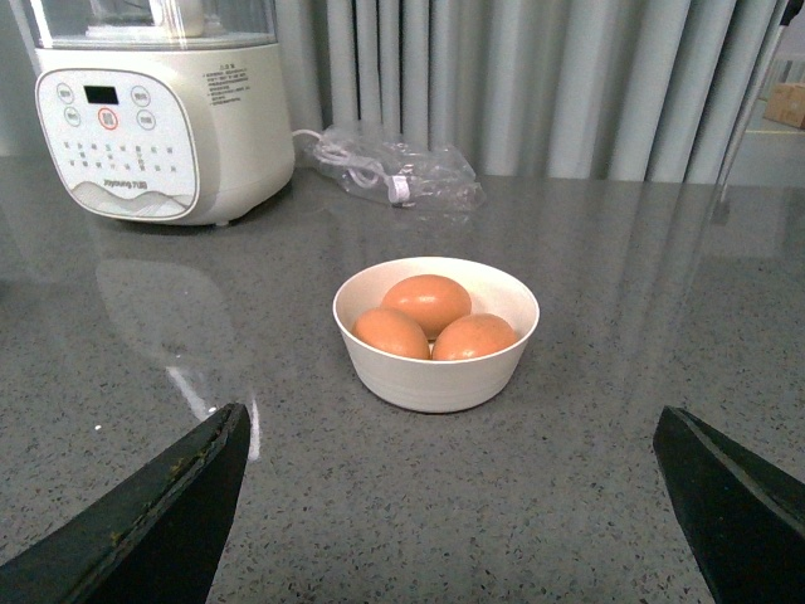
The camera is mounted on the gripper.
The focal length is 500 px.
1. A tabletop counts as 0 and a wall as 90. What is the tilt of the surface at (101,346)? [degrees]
0 deg
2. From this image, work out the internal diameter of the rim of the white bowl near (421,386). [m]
0.111 meters
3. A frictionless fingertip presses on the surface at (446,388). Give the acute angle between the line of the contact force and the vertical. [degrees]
76 deg
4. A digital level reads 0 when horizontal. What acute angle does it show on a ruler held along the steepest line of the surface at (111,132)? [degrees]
88 deg
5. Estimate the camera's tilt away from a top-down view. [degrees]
60 deg
